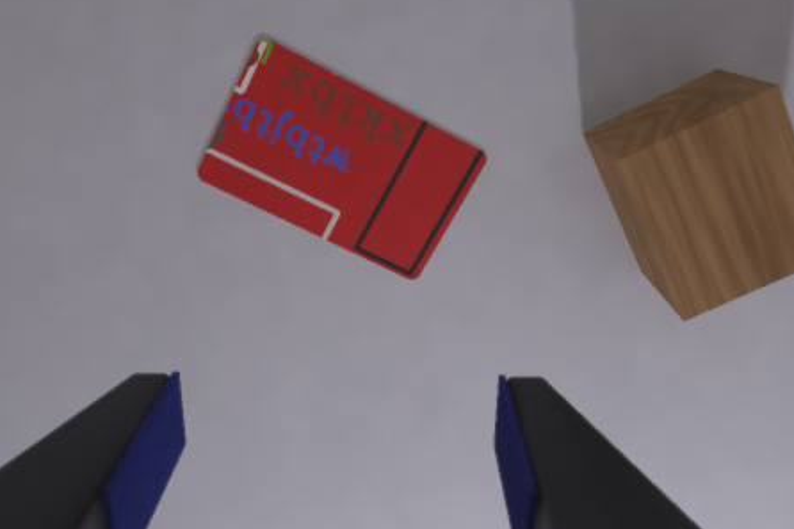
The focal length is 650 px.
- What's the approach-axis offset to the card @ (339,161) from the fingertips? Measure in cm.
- Approximately 10.7 cm.
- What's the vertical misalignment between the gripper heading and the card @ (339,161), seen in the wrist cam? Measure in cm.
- 2.1 cm up.
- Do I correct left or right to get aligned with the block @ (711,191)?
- Right.
